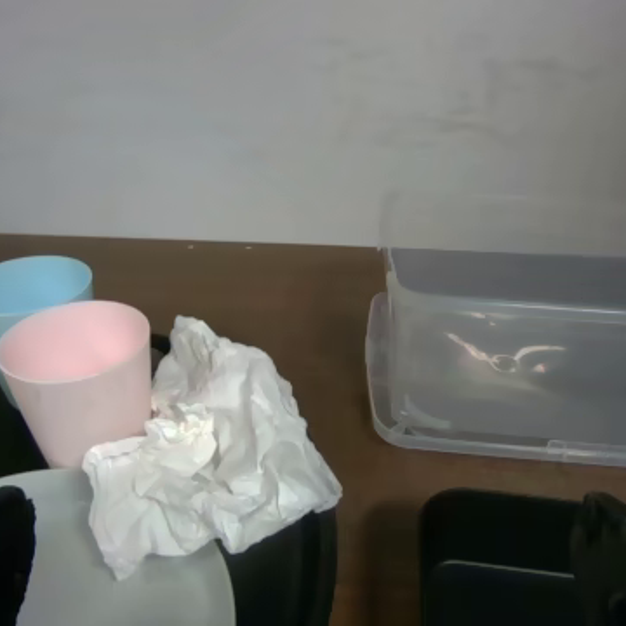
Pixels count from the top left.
Query: Width across the pink cup near 73,350, please. [cm]
Result: about 6.9 centimetres
Query: How far back from the lens is the napkin near 225,475? [cm]
Result: about 26.4 centimetres
